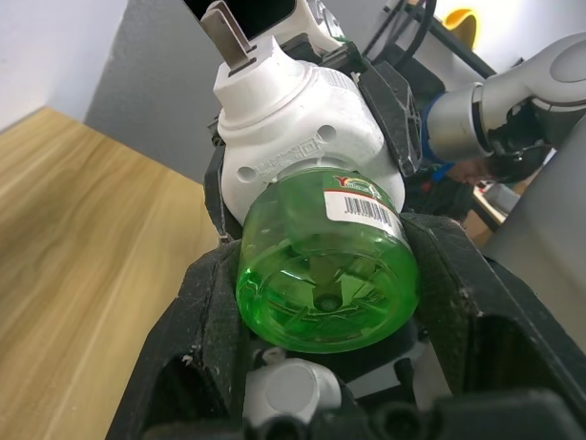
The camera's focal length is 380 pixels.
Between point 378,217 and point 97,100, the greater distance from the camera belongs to point 97,100.
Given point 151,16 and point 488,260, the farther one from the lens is point 151,16.
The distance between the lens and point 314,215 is 8.2 cm.
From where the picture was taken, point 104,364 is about 28.3 cm away.
